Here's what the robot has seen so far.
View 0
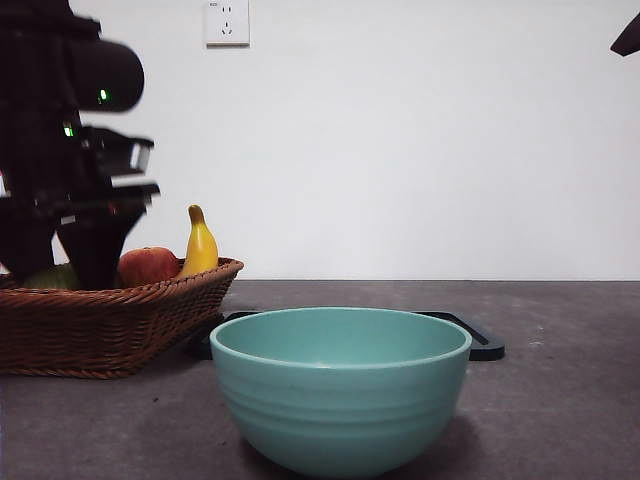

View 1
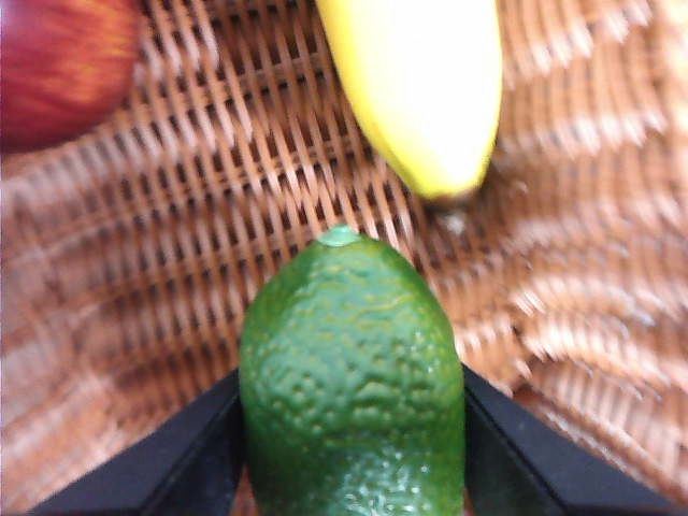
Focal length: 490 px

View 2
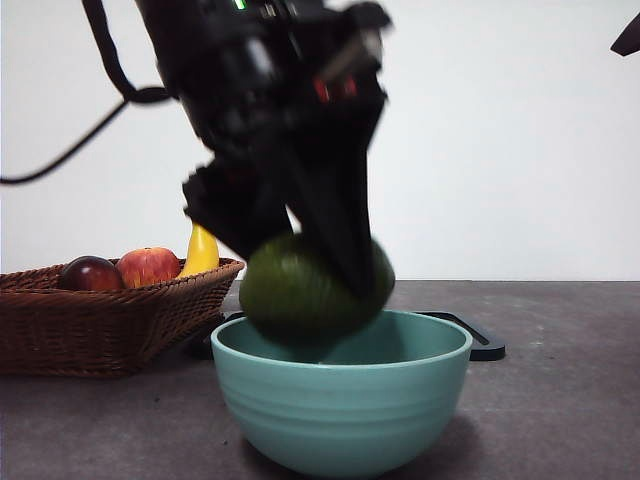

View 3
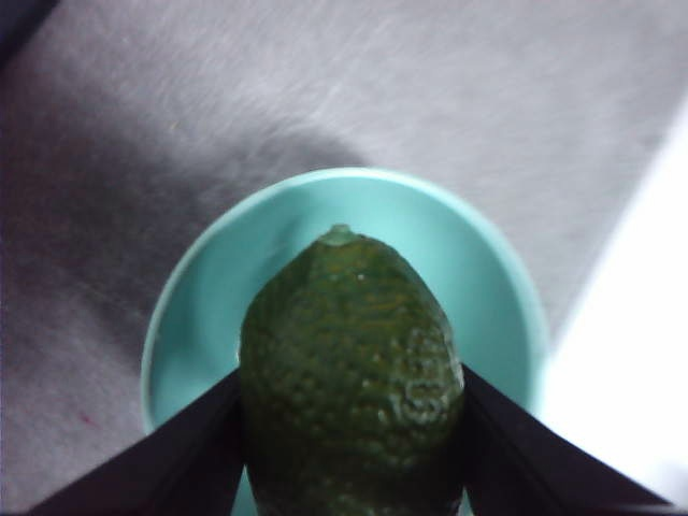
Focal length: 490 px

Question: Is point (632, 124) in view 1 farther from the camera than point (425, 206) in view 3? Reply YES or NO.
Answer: NO.

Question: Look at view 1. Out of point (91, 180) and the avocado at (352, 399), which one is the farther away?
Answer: point (91, 180)

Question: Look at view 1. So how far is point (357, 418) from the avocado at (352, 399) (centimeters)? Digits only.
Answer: 0.3

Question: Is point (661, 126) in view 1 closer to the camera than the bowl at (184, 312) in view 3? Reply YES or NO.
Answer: YES.

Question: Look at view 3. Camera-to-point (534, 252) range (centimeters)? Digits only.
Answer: 22.3

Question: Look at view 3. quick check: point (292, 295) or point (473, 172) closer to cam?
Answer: point (292, 295)

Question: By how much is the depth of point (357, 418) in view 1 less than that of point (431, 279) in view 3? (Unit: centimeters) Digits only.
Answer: 9.6

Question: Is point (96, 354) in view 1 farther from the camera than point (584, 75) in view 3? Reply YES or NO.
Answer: NO.

